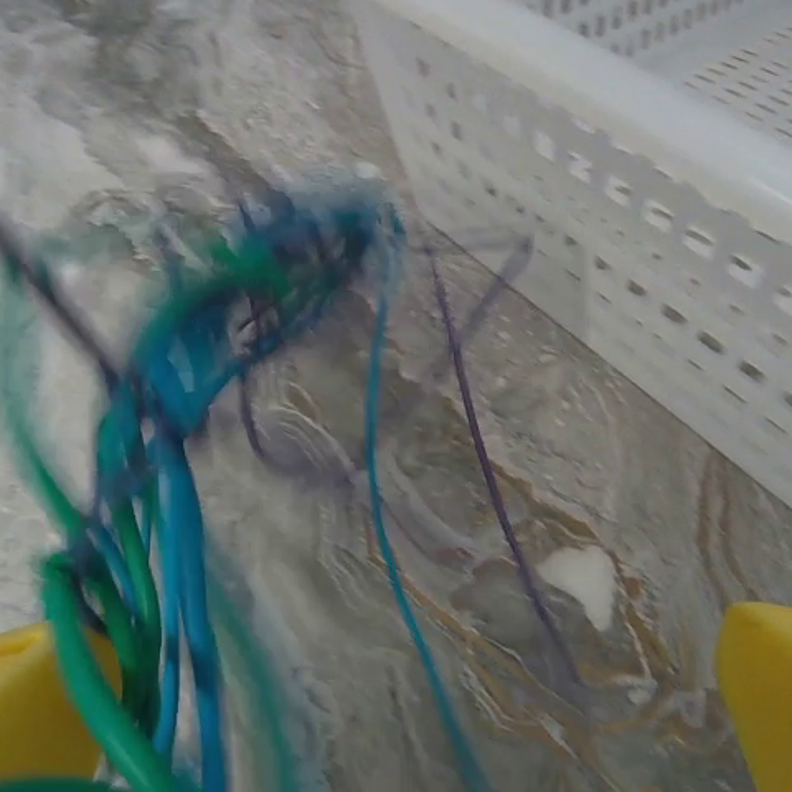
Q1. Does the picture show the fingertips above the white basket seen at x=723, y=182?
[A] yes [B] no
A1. [B] no

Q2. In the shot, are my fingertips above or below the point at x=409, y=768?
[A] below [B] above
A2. [B] above

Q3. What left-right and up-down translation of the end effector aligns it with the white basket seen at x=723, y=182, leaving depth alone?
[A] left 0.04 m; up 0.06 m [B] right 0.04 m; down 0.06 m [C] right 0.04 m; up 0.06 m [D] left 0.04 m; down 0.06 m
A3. [C] right 0.04 m; up 0.06 m

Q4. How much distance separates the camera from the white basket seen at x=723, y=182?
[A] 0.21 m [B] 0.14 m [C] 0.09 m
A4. [C] 0.09 m

